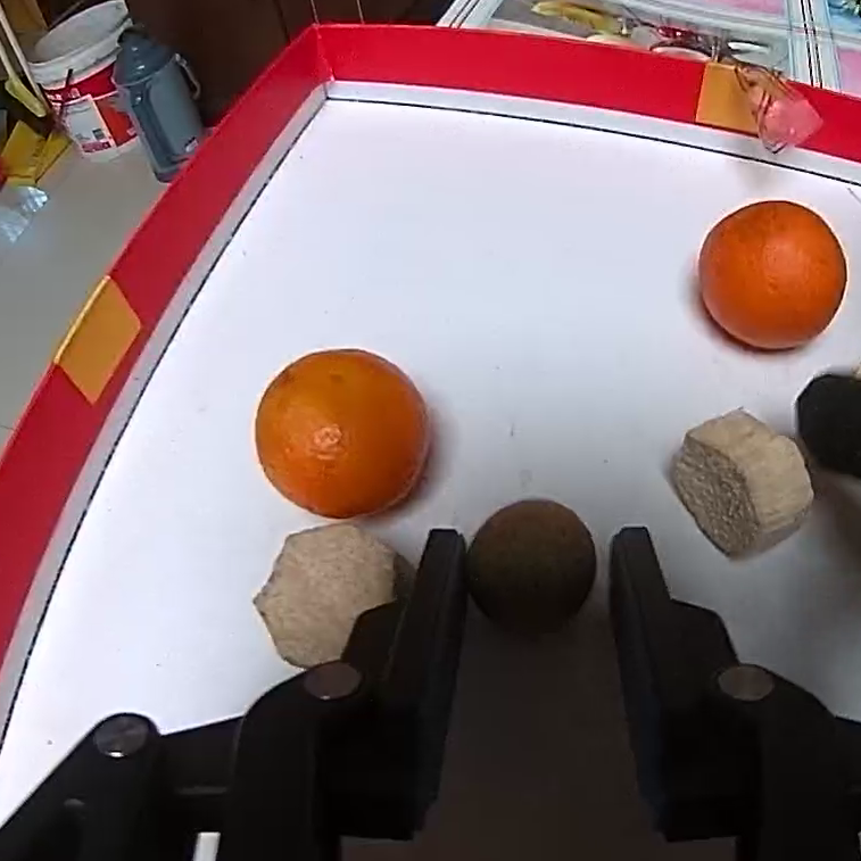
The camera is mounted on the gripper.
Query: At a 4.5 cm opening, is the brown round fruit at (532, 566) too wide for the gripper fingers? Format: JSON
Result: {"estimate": false}
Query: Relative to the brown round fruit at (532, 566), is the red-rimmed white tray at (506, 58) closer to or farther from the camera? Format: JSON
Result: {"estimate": "farther"}
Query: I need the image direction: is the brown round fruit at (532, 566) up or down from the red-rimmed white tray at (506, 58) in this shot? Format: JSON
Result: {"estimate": "down"}
